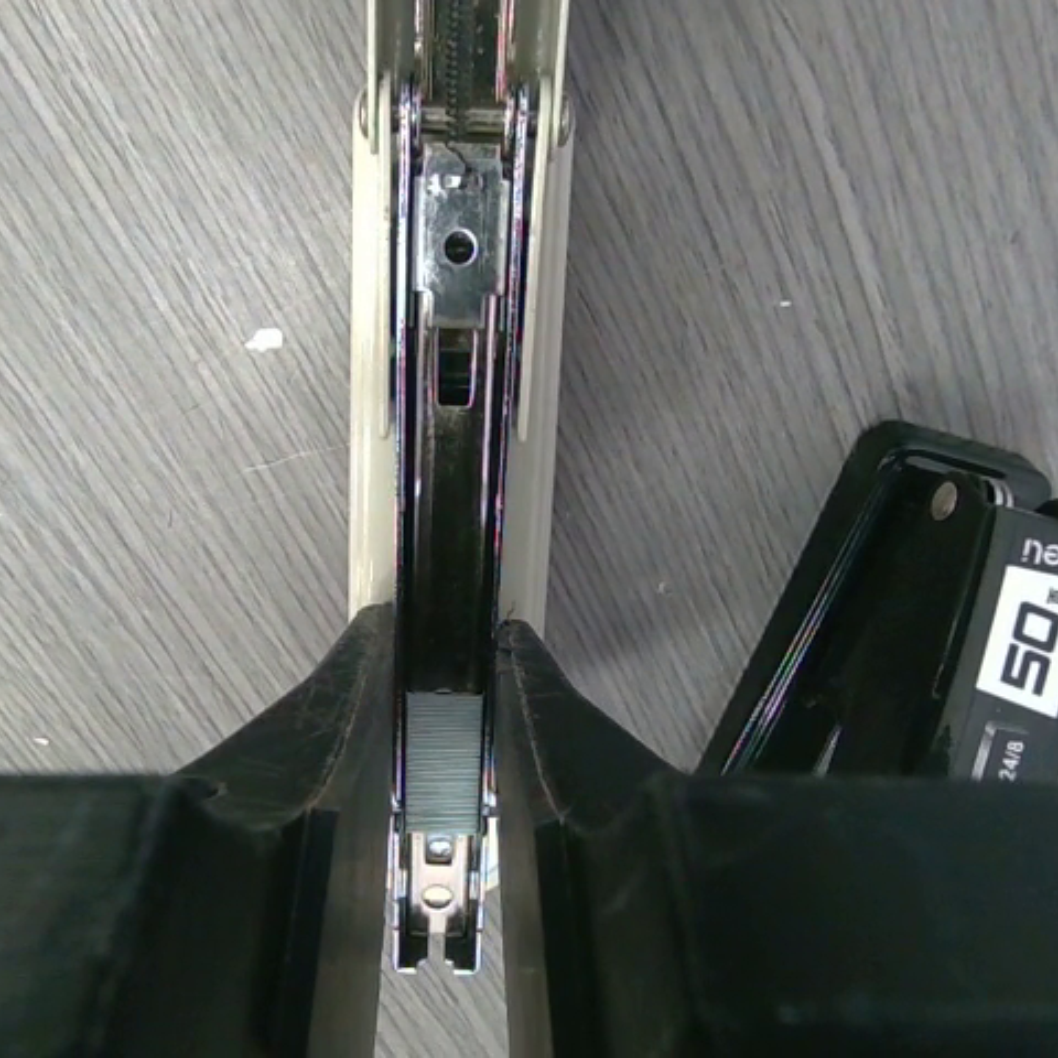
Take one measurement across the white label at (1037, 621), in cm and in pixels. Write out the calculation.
Real size ≈ 1.9 cm
Edges: (1017, 703), (1050, 573)
Apparent size = √((1050 − 1017)² + (703 − 573)²) = 134 px
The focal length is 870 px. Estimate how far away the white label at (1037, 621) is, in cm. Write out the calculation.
Distance from the camera = focal length × real size ÷ apparent size = 870 × 1.9 ÷ 134 = 12.3 cm
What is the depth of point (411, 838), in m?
0.138
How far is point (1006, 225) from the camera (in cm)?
13.3
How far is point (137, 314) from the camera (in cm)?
14.0
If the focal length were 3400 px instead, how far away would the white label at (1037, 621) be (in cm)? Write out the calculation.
Distance from the camera = focal length × real size ÷ apparent size = 3400 × 1.9 ÷ 134 = 48.2 cm
